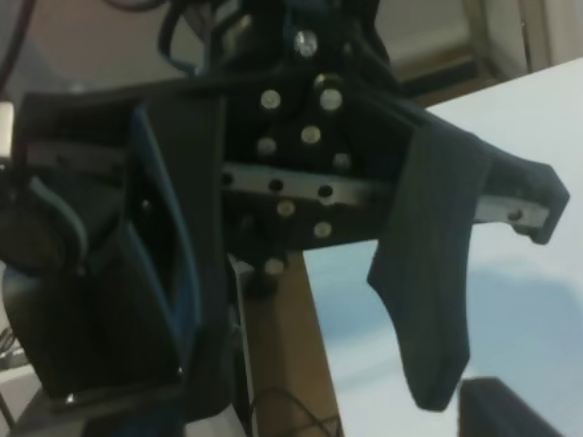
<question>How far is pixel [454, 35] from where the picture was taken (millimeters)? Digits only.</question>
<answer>2621</answer>
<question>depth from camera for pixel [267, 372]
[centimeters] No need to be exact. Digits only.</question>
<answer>168</answer>
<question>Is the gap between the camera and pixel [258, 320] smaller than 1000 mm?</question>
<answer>no</answer>
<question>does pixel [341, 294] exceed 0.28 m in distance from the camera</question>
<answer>yes</answer>
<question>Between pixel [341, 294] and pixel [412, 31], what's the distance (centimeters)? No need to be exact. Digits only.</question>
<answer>219</answer>
